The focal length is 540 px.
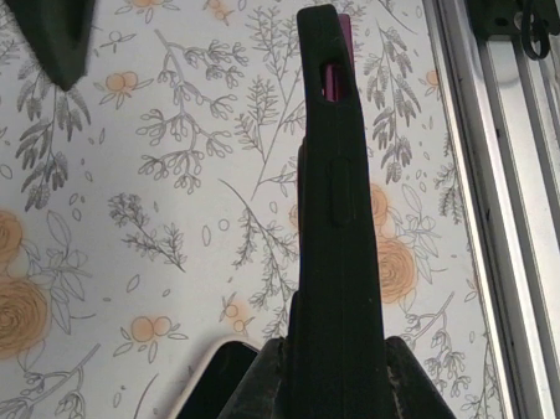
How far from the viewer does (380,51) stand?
351mm

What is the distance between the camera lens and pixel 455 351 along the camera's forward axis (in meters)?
0.321

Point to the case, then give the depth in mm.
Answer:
(333,238), 88 mm

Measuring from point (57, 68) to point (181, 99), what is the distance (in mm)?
144

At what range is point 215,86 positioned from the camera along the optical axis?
0.323 metres

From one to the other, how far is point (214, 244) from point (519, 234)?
20.1 centimetres

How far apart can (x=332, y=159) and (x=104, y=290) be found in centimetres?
21.9

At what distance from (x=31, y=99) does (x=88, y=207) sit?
68 millimetres

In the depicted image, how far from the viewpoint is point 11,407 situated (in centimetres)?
27.2

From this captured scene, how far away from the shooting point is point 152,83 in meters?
0.316

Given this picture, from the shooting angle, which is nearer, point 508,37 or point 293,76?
point 293,76

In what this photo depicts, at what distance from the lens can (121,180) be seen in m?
0.302

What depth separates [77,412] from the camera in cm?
27.7

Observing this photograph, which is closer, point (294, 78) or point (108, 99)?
point (108, 99)

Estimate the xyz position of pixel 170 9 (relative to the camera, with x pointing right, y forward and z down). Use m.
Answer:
(-0.066, 0.327, -0.122)

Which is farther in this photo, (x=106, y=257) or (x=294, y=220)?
(x=294, y=220)

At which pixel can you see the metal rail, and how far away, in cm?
(517, 252), 33.9 cm

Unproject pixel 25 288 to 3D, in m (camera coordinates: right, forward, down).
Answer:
(-0.127, 0.283, 0.039)

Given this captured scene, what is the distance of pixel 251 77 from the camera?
328 millimetres

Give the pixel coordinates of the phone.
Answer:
(211, 404)
